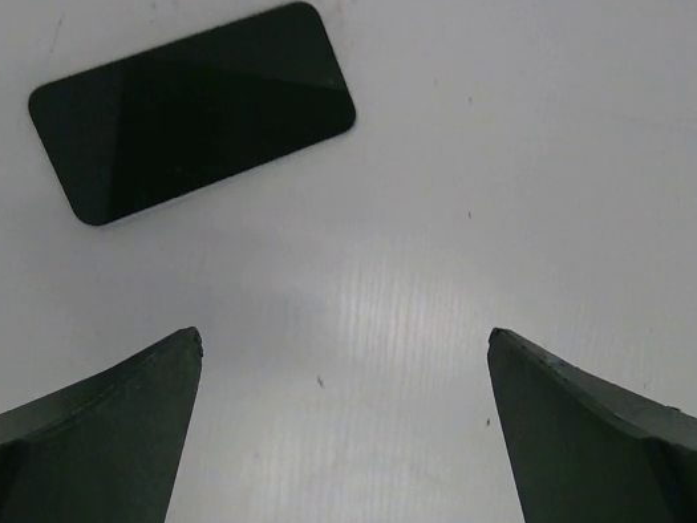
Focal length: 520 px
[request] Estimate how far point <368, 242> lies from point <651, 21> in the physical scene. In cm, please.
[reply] Roughly 21.8 cm.
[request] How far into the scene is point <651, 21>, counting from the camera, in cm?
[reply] Roughly 31.2 cm.
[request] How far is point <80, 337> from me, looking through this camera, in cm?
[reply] Roughly 25.5 cm.
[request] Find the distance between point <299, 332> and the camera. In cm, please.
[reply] Roughly 27.6 cm.
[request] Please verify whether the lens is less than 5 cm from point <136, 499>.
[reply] No.
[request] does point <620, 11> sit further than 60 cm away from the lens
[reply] No.
